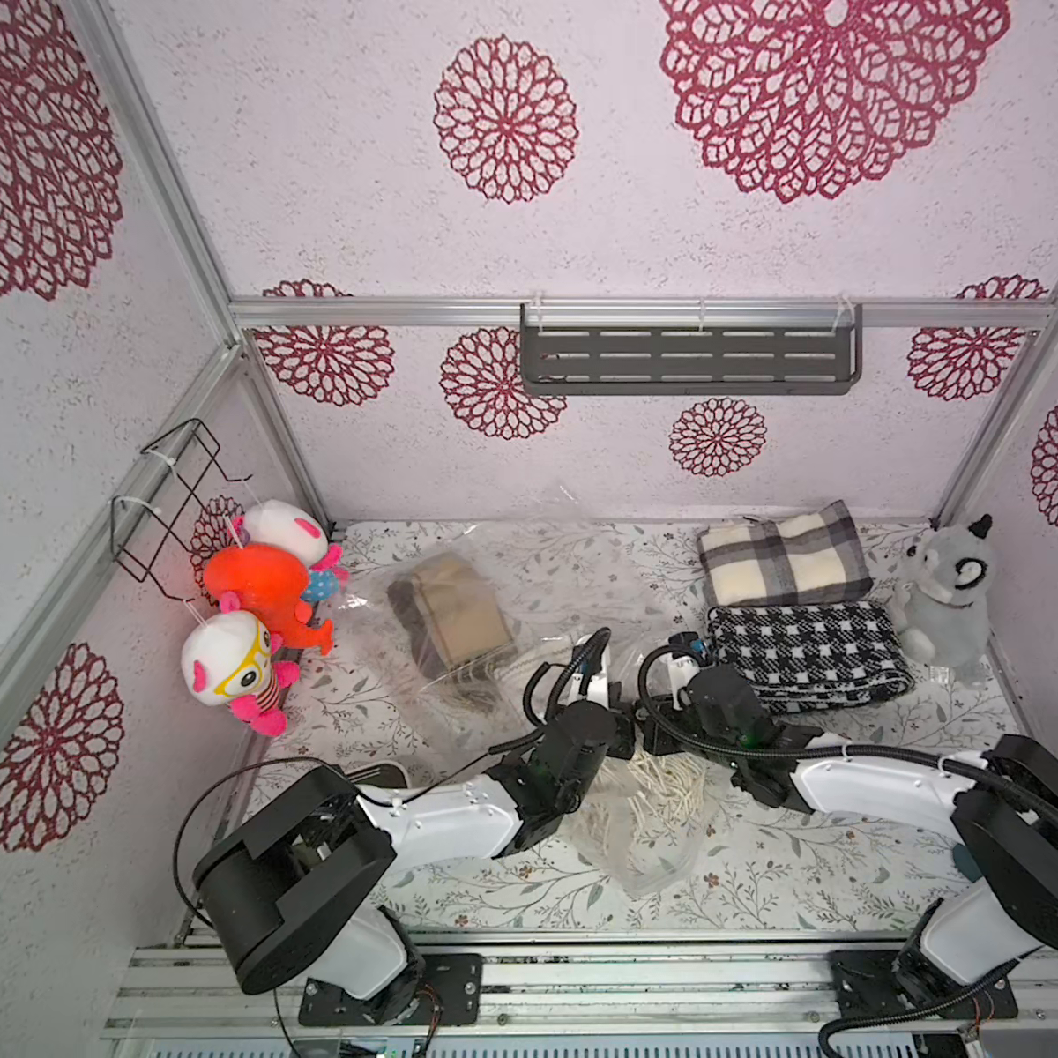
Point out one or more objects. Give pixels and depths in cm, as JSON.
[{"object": "grey cream plaid scarf", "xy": [817, 554], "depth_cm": 109.3}, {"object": "grey plush toy", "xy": [939, 606], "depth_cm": 96.2}, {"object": "black wire basket", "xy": [154, 519], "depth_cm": 76.6}, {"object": "red octopus plush", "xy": [272, 588], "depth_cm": 91.0}, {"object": "white plush with yellow glasses", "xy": [230, 659], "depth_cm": 81.4}]
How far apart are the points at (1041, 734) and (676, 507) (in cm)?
70.6
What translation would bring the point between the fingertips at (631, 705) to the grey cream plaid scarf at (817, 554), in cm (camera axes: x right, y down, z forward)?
31.8, -21.4, 21.2
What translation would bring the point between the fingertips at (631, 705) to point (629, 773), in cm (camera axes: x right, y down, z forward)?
-0.4, 7.7, -5.0
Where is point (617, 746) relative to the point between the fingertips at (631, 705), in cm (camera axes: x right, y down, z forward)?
-2.1, 3.0, -9.9
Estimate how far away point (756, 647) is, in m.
0.980
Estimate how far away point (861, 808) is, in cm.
59.3
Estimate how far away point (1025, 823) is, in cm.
45.7
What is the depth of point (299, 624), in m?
0.987
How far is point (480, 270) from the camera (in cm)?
91.4
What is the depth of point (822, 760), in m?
0.617
